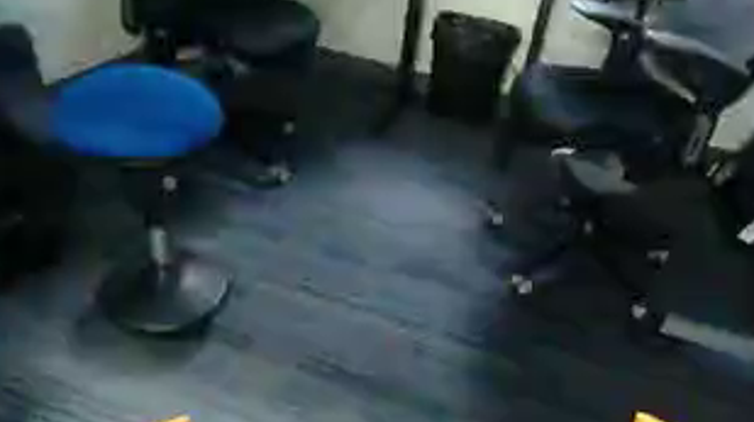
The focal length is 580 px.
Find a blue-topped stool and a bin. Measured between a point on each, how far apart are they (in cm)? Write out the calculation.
Blue-topped stool: at (137, 110), depth: about 115.0 cm
Bin: at (469, 67), depth: about 246.3 cm
Difference in the image plane: about 101.4 cm
Depth difference = 246.3 - 115.0 = 131.3 cm
Straight-line distance = sqrt(difference in the image plane^2 + depth difference^2) = sqrt(101.4^2 + 131.3^2) = 165.9 cm
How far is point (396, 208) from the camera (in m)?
2.00
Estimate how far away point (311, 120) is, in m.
2.41
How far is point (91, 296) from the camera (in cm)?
149.2
